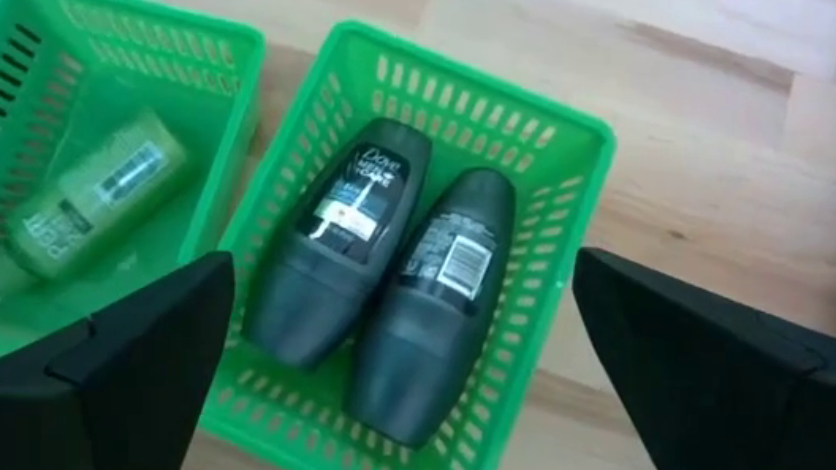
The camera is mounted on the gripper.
Query: To place the green basket at (79,53) at the green mini bottle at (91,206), would a person move it down or up in the picture?
Result: down
Query: The green mini bottle: move left or right to align with the gripper?
Result: right
Query: From the gripper, is the green basket at (79,53) toward the right or left edge of the image?
Result: left
